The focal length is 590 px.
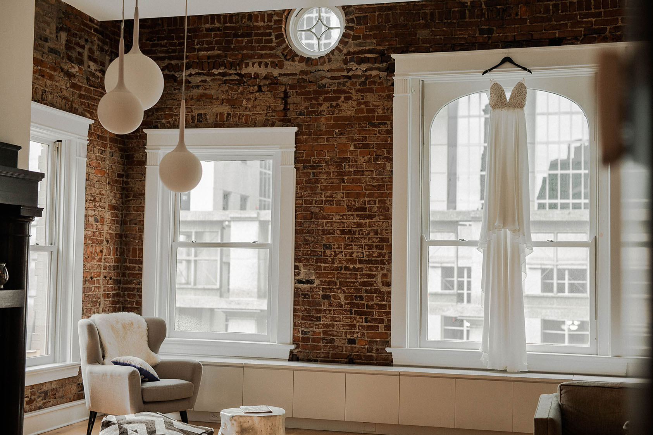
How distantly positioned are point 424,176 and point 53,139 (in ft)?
11.4

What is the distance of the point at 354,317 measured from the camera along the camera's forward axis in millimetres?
5613

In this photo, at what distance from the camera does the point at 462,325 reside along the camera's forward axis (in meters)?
5.59

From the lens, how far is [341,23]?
5.82 m

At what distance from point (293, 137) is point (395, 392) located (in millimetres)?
2601

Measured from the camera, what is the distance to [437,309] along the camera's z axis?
18.5ft

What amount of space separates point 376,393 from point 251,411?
1.47 meters

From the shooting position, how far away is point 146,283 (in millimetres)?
6062

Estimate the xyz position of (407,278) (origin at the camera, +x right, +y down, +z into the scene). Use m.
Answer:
(0.77, 0.58, 5.55)

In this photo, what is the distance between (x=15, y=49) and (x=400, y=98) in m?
3.44

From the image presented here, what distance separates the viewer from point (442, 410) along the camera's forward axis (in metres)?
5.09

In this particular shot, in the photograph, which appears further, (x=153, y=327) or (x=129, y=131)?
(x=153, y=327)

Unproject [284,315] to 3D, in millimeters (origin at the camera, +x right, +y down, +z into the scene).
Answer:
(-413, 955, 5773)

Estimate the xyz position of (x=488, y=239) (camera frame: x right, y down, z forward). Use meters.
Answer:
(1.47, 0.20, 5.36)

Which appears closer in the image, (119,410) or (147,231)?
(119,410)

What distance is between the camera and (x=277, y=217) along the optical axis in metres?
5.95

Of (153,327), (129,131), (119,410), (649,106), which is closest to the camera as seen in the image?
(649,106)

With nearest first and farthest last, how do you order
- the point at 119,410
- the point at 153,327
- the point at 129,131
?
the point at 129,131 → the point at 119,410 → the point at 153,327

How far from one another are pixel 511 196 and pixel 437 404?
1949 millimetres

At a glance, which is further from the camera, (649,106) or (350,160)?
(350,160)

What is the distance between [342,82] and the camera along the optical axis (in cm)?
579

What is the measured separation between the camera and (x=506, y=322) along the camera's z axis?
5219 millimetres

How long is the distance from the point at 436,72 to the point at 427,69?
9 centimetres
